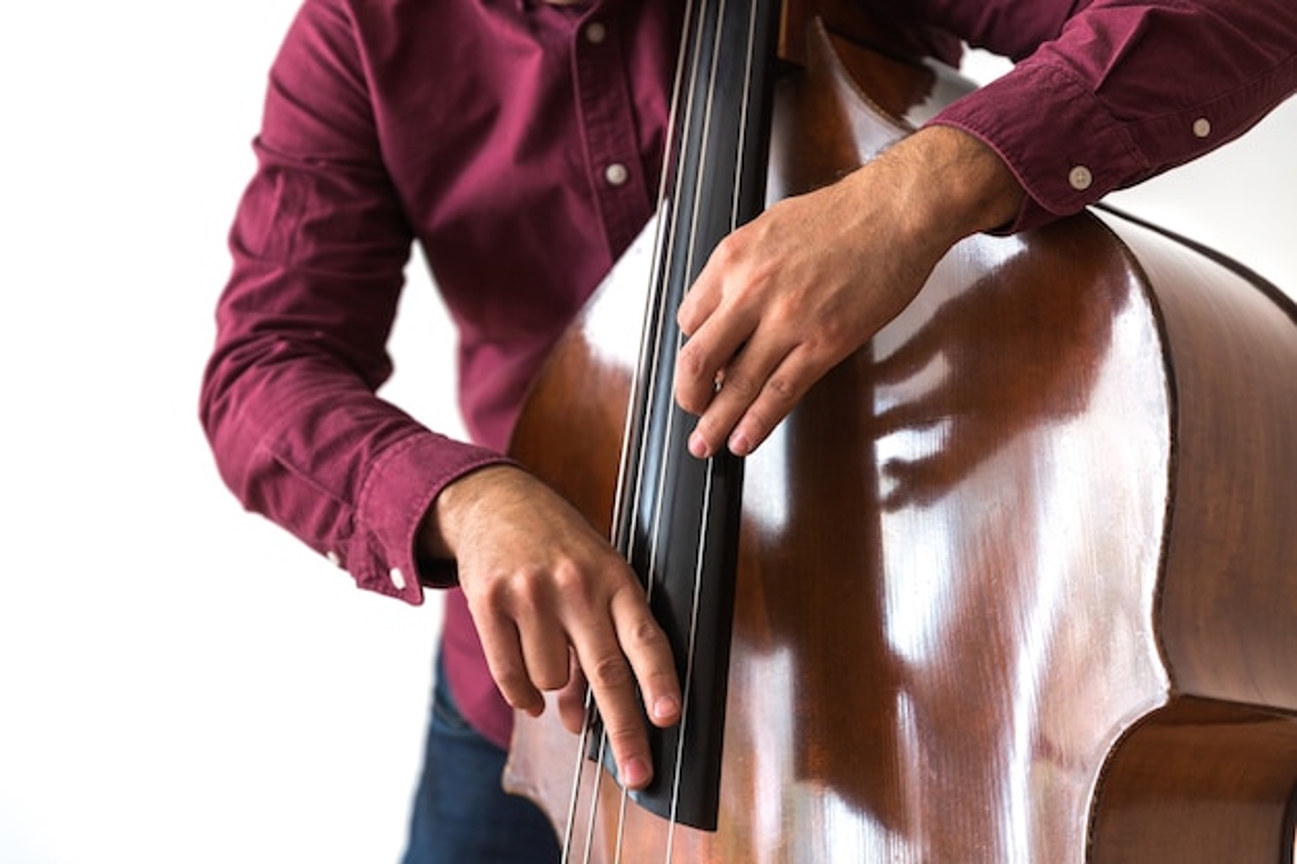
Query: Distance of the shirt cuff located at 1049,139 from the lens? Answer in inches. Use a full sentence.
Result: The depth of the shirt cuff located at 1049,139 is 43.9 in.
